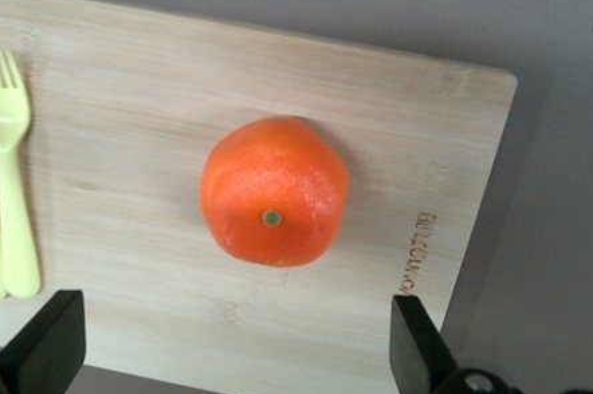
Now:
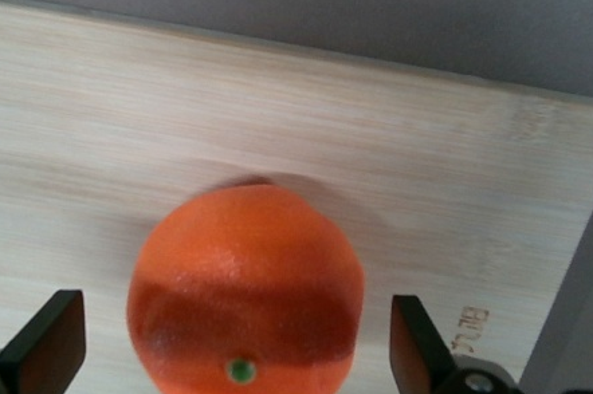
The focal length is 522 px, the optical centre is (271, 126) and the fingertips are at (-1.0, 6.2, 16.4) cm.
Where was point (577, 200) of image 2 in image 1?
[489, 135]
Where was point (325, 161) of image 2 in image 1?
[324, 108]
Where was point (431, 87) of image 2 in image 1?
[391, 59]
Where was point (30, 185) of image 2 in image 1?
[130, 126]
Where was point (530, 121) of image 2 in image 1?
[454, 81]
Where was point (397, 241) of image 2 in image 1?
[372, 164]
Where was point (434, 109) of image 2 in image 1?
[393, 73]
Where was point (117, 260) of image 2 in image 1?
[183, 179]
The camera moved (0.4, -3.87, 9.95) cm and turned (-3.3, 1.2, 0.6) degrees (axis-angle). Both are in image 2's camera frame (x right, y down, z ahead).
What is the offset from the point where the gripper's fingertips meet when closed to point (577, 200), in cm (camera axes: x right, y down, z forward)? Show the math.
Match in image 1: (489, 135)
Lens distortion: small
Without the rotation = (489, 135) rotated by (3.3, -1.2, -0.6) degrees = (476, 103)
Shift in x = 476 − 577 = -101 px
Pixels from centre = 476 − 271 = 205 px
Depth = (focal length × move right − pixels from centre × move ahead) / shift = (522 × 0.4 − 205 × 9.95) / (-101) = (208.8 − 2039.75) / (-101) = -1830.95 / (-101) = 18.1 cm
Right of the camera = (x − centre x) × depth / focal length = (577 − 271) × 18.1 / 522 = 10.6 cm
Down from the camera = (y − centre y) × depth / focal length = (200 − 126) × 18.1 / 522 = 2.6 cm
Offset = (right, down, depth) − fingertips = (10.6, 2.6, 18.1) − (-1.0, 6.2, 16.4) = (11.6, -3.6, 1.7) cm
Would the fingertips close on that exact spot? no
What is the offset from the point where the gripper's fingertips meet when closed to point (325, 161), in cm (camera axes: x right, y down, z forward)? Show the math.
Match in image 1: (324, 108)
Lens distortion: small
Without the rotation = (324, 108) rotated by (3.3, -1.2, -0.6) degrees = (313, 77)
Shift in y = 77 − 161 = -84 px
Pixels from centre = 77 − 126 = -49 px
Depth = (focal length × move down − pixels from centre × move ahead) / shift = (522 × (-3.87) − (-49) × 9.95) / (-84) = (-2020.14 − (-487.55)) / (-84) = -1532.59 / (-84) = 18.2 cm
Right of the camera = (x − centre x) × depth / focal length = (325 − 271) × 18.2 / 522 = 1.9 cm
Down from the camera = (y − centre y) × depth / focal length = (161 − 126) × 18.2 / 522 = 1.2 cm
Offset = (right, down, depth) − fingertips = (1.9, 1.2, 18.2) − (-1.0, 6.2, 16.4) = (2.9, -5.0, 1.8) cm
Would the fingertips close on that exact spot? no
